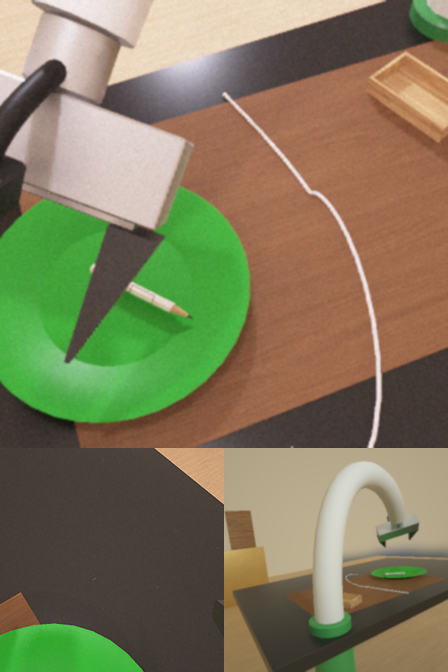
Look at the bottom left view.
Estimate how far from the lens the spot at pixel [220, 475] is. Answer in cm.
It's roughly 164.3 cm from the lens.

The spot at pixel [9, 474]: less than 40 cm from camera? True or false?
true

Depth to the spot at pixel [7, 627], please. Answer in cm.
Estimated at 20.0 cm.

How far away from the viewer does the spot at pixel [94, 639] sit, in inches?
I'd estimate 7.9 in.

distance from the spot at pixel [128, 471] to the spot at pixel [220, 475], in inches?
They're about 64.8 in apart.

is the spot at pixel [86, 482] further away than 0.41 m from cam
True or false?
false

